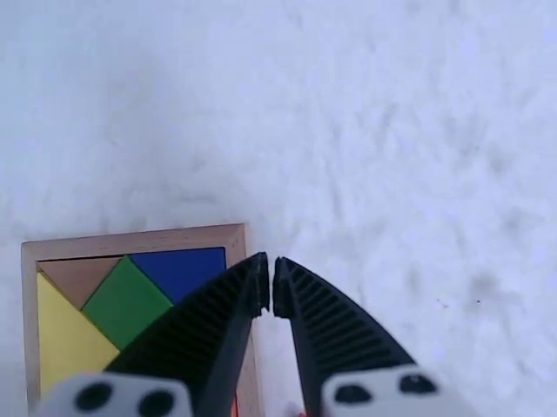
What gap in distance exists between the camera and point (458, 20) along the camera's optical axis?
0.165 metres

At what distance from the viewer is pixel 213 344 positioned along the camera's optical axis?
3.55 inches

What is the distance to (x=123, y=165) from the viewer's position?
20.5cm

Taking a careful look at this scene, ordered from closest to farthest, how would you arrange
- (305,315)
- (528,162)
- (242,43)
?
(305,315)
(528,162)
(242,43)

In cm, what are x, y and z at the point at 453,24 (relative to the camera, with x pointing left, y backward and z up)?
(-7.5, -16.6, 7.4)

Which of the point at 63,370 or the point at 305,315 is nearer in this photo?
the point at 305,315

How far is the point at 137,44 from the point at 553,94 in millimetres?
190

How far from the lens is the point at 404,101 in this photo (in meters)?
0.170

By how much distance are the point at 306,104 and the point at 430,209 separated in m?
0.071

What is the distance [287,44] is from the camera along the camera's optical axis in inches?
7.23

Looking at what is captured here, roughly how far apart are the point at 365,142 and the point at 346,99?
0.84 inches

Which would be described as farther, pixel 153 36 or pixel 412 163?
pixel 153 36

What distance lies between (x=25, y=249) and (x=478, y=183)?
22.6 cm

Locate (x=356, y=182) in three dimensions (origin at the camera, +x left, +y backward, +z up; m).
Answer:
(-0.037, -0.174, 0.009)

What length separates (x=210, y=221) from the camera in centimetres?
19.1

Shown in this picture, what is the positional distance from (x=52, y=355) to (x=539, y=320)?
0.221m

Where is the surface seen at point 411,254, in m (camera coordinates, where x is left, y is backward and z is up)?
(-0.058, -0.168, -0.022)

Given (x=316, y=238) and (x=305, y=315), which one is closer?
(x=305, y=315)

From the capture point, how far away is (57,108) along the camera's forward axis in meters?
0.216

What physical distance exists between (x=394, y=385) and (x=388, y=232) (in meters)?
0.099

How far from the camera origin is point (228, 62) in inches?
7.50

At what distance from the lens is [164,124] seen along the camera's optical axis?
0.652ft

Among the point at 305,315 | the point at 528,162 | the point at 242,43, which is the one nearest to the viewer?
the point at 305,315
